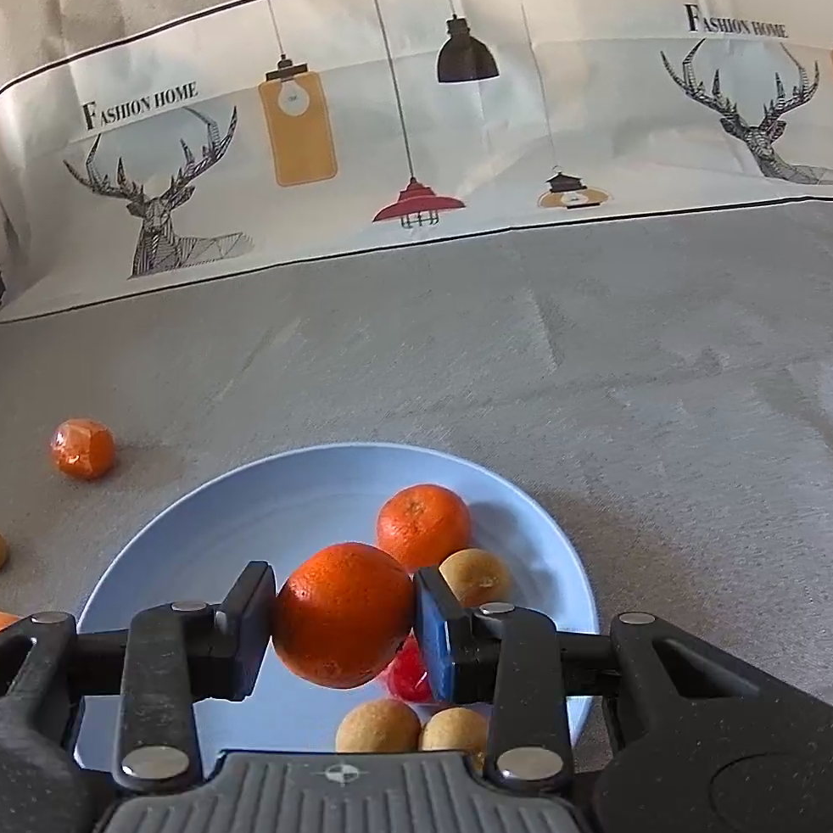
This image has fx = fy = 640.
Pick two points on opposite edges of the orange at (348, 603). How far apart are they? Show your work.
Physical span: about 3.2 cm
Edge pixels: (304, 678), (380, 550)
Span in the image = sqrt((380 - 304)^2 + (678 - 550)^2) = 149 px
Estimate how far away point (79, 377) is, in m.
0.444
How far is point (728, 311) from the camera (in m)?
0.343
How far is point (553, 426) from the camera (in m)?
0.307
